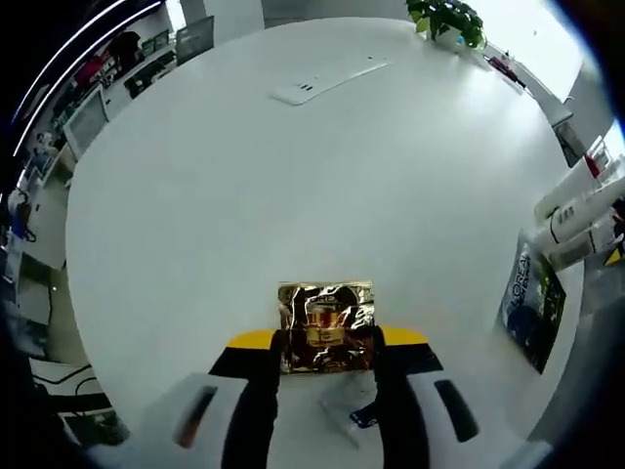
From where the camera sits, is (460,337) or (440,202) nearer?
(460,337)

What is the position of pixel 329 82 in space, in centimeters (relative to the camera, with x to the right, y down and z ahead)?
(1.9, -21.7, 23.6)

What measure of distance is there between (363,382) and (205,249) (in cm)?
15.5

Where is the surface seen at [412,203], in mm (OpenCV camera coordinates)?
(81, -26, 158)

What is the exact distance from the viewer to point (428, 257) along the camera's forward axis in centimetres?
14.1

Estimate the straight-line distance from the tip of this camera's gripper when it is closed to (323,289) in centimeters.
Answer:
1.7

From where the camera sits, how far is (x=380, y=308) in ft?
0.424

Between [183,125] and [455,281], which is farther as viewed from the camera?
[183,125]

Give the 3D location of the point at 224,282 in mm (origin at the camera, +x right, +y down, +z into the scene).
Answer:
(-68, 36, 139)

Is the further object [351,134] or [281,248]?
[351,134]

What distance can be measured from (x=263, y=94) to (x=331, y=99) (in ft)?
0.315

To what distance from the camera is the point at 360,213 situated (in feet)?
0.512

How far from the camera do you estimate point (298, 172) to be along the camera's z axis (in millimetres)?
173

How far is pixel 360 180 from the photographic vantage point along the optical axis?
0.550 ft

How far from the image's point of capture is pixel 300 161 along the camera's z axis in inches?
6.97

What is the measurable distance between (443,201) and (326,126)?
0.454 ft

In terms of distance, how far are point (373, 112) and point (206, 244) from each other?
224 mm

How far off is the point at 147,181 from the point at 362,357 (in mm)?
285

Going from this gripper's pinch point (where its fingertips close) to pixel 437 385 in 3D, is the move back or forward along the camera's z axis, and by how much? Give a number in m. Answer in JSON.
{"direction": "back", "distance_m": 0.078}

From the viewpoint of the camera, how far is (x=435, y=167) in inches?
6.82

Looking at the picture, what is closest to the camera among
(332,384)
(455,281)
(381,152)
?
(332,384)

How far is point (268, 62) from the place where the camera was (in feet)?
0.939

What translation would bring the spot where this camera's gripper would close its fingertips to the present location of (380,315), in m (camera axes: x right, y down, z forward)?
(0.046, 0.004, 0.003)

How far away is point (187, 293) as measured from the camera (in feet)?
0.445

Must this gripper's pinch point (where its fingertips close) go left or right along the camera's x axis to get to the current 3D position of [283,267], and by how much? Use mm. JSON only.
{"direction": "left", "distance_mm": 20}

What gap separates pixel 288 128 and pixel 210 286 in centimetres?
17.0

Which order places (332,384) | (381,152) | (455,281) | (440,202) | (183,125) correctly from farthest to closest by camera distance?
1. (183,125)
2. (381,152)
3. (440,202)
4. (455,281)
5. (332,384)
